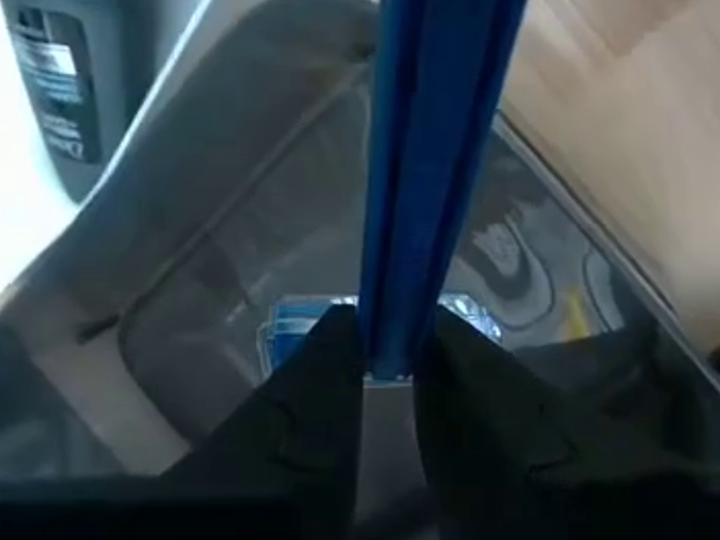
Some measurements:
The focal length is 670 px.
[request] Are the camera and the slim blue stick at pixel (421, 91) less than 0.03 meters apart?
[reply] nope
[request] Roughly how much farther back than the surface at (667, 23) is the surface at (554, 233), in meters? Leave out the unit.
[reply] 0.027
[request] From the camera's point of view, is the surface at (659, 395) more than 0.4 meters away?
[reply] nope
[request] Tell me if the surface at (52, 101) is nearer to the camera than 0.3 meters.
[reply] yep
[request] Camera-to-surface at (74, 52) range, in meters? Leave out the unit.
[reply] 0.181
